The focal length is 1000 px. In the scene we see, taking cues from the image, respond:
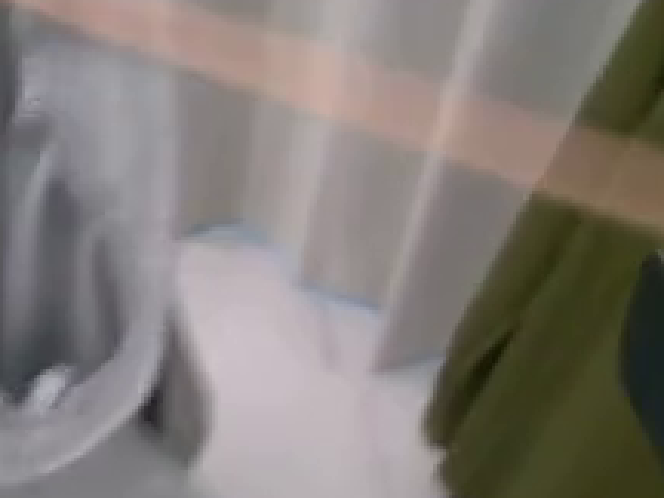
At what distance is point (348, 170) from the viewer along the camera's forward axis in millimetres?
1399

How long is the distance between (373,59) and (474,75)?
17.1 cm

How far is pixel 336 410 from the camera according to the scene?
139.4 cm

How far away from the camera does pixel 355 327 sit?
4.963ft

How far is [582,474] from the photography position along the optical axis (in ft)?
2.03

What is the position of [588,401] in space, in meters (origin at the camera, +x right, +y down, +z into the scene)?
(0.144, 0.089, 0.603)

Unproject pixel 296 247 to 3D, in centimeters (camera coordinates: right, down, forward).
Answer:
(-6.5, -0.2, 153.6)

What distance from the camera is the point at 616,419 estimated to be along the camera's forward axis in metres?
0.59

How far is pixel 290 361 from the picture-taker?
1.44 meters

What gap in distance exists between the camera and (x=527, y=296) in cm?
66.6

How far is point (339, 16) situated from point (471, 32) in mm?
193

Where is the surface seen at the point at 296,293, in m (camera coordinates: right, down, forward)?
(-0.065, 0.069, 1.543)

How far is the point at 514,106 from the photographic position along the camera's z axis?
116.1cm

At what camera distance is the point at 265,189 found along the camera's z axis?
153.6 cm
